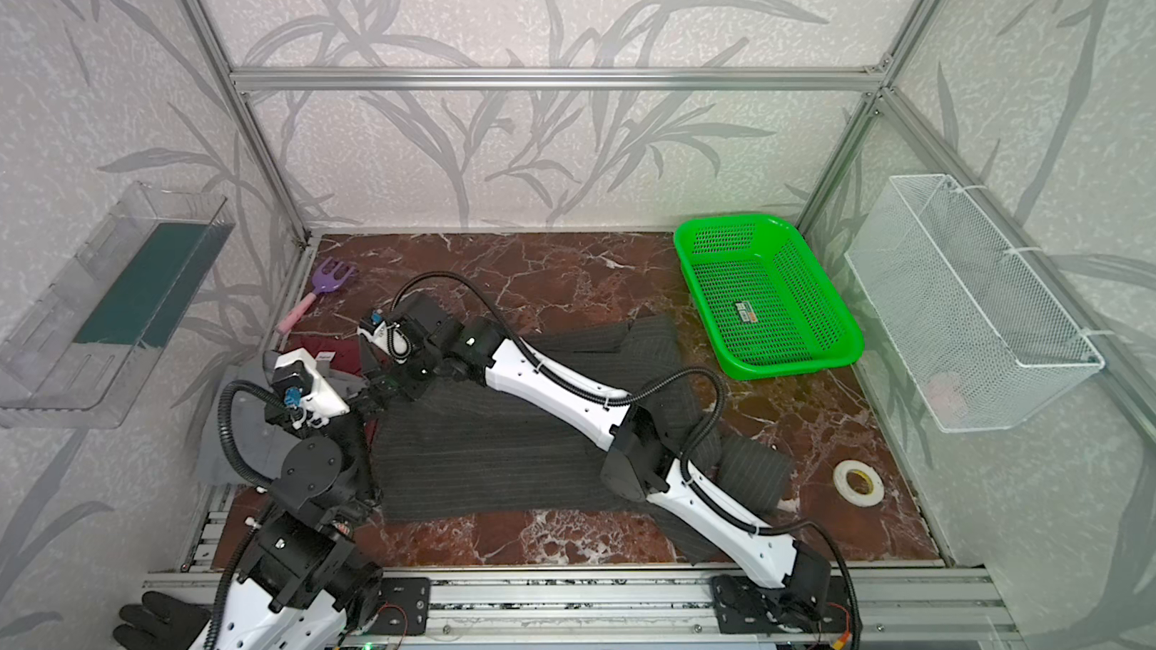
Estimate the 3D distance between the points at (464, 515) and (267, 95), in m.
0.85
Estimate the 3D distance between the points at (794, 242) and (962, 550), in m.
0.60
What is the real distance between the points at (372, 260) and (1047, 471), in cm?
120.1
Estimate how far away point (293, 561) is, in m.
0.52
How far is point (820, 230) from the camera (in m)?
1.23
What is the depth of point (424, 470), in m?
0.89
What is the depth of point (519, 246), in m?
1.22
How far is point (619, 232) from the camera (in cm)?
126.3
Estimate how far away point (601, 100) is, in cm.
103.5
